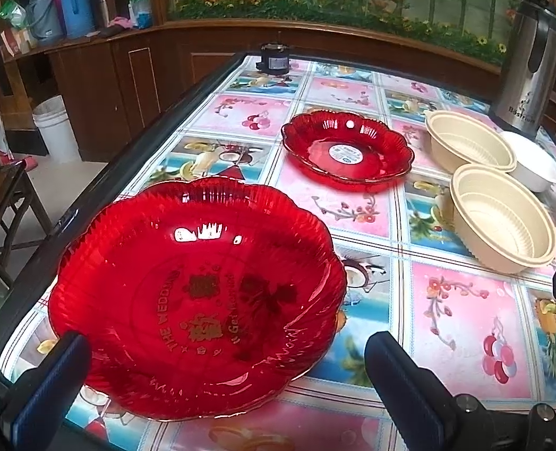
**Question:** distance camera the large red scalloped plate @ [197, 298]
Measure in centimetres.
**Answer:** Somewhere near 24cm.

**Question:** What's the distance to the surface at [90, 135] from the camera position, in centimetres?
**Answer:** The depth is 152cm.

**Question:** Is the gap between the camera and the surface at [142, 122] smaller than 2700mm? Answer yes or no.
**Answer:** Yes.

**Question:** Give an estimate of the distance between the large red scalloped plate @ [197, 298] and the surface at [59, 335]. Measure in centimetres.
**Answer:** The distance is about 11cm.

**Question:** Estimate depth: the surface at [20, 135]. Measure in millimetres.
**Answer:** Roughly 1599mm.

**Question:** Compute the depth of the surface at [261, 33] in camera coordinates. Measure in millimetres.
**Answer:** The surface at [261, 33] sits about 1204mm away.

